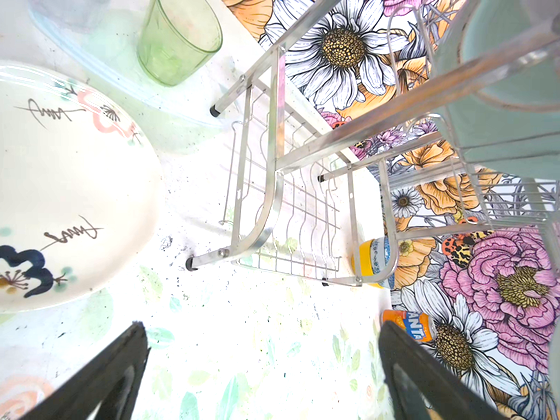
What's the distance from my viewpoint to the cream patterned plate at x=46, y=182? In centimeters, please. ~19.7 cm
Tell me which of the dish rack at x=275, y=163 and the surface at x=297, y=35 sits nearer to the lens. the dish rack at x=275, y=163
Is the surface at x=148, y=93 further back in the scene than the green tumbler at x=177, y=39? yes
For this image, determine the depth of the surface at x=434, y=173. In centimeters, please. ~87.3 cm
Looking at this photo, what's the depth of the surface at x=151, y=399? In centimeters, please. ~23.4 cm
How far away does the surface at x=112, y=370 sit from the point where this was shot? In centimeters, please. ~7.2 cm
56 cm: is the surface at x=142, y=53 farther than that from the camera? no
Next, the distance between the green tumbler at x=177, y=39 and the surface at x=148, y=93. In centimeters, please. ~8.6 cm
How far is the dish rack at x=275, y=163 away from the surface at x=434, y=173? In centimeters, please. ~86.0 cm
